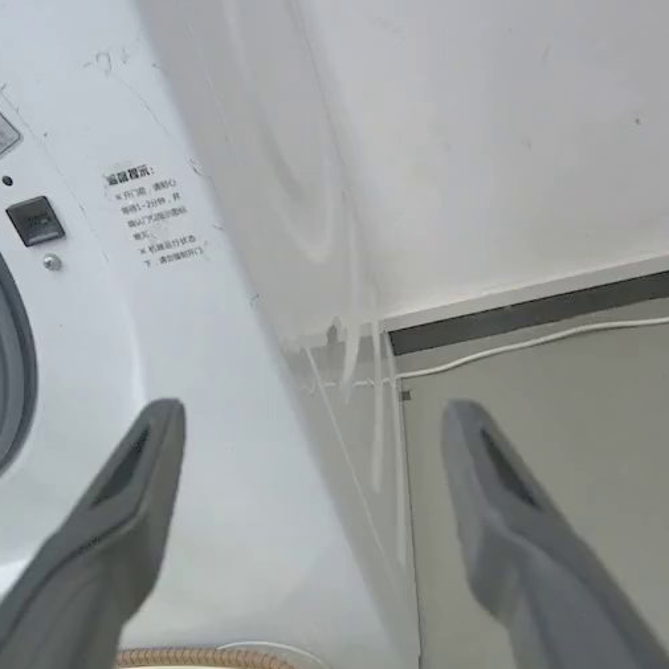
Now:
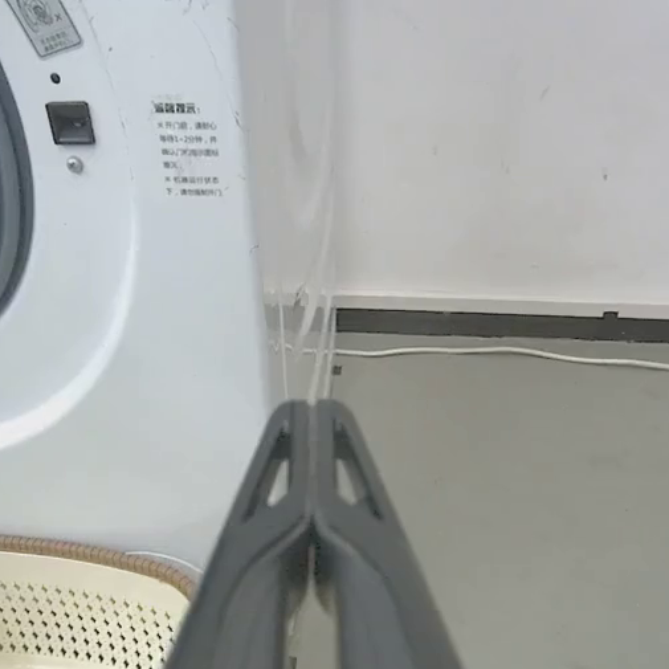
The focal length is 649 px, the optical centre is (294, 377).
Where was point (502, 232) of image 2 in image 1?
[540, 209]
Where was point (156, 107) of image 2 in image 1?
[109, 180]
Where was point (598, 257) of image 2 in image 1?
[652, 207]
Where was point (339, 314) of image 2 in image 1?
[393, 337]
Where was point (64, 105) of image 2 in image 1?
[24, 205]
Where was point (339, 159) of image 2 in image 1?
[350, 184]
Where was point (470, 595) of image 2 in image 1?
hidden
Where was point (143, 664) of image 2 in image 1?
out of view
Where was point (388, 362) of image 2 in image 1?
[456, 374]
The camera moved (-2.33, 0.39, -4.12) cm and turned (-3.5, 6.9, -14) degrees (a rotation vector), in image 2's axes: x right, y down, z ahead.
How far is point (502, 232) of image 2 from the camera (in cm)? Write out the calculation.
Match in image 1: (540, 209)
Lens distortion: small
With the camera's turn undone = (540, 209) rotated by (3.5, -6.9, 14) degrees = (494, 228)
Disparity in x = 494 - 502 = -8 px, too small to triangulate
Estimated depth ≈ 86.3 cm
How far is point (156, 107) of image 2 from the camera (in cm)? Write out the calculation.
Match in image 1: (109, 180)
Lens distortion: small
With the camera's turn undone = (109, 180) rotated by (3.5, -6.9, 14) degrees = (79, 76)
Disparity in x = 79 - 156 = -77 px
Pixels from centre = 79 - 294 = -215 px
Depth = (focal length × move right - pixels from centre × move ahead) / disparity = (649 × (-2.33) - (-215) × (-4.12)) / (-77) = (-1512.17 - 885.8) / (-77) = -2397.97 / (-77) = 31.1 cm
